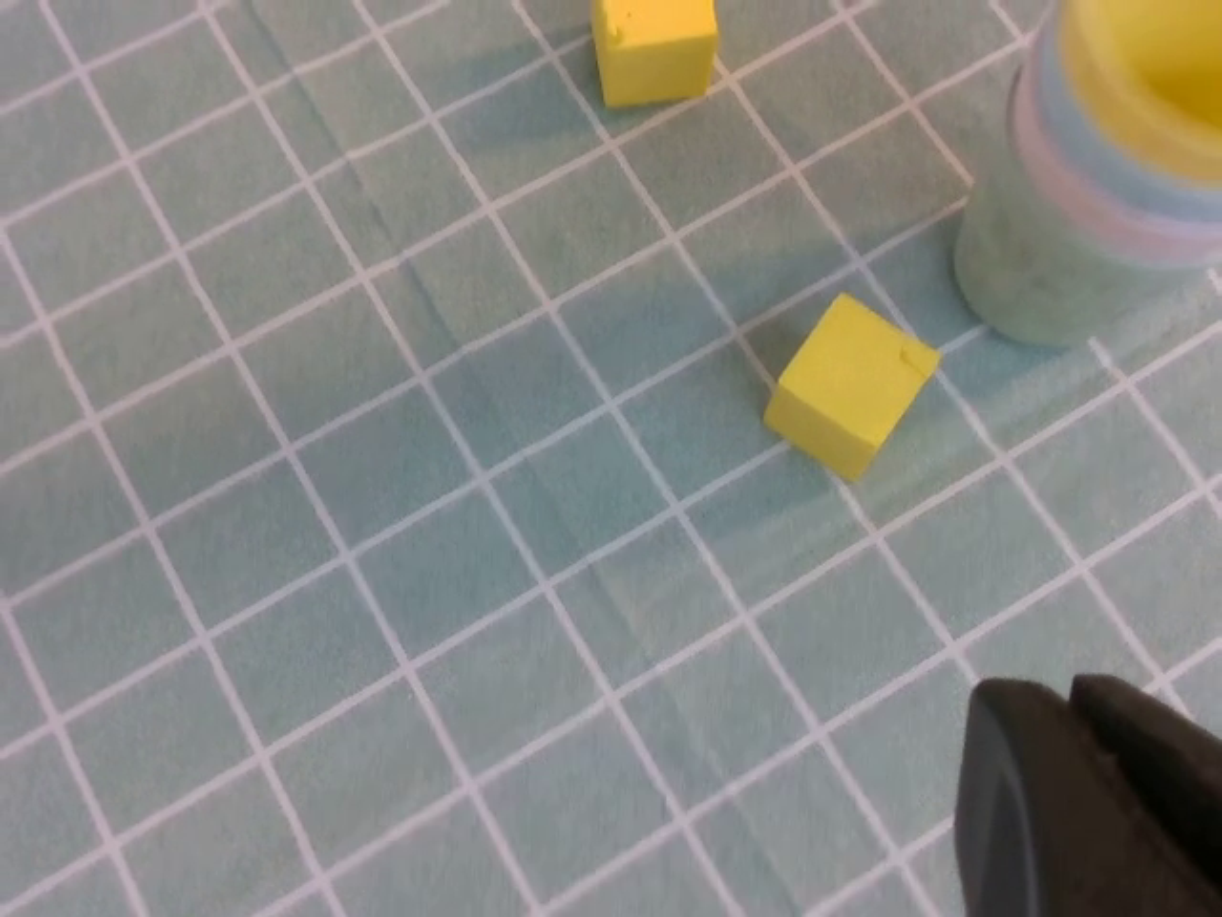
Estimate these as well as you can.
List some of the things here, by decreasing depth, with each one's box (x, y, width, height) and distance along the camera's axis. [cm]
1. yellow cube: [592, 0, 126, 107], 37.0 cm
2. yellow cube: [764, 294, 175, 187], 33.4 cm
3. stacked plastic cup: [955, 0, 267, 346], 27.8 cm

